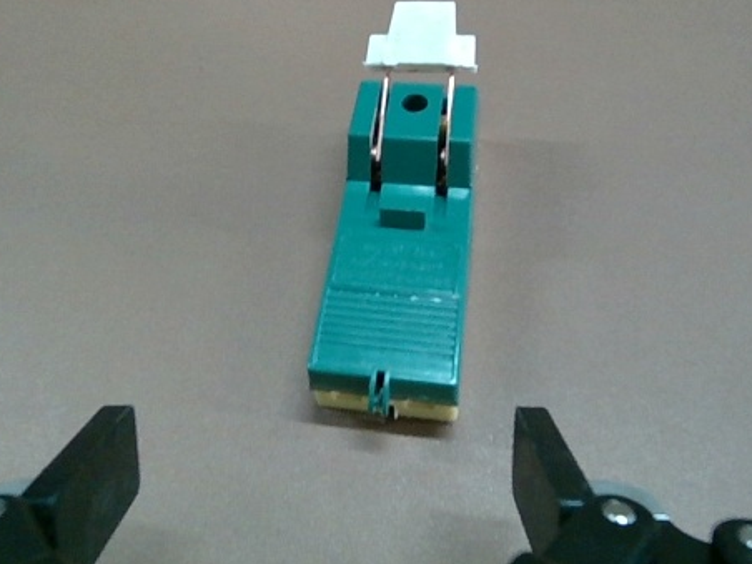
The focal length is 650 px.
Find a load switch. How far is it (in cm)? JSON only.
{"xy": [396, 285], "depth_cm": 19.4}
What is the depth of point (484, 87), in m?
0.286
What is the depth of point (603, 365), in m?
0.204
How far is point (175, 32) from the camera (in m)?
0.327
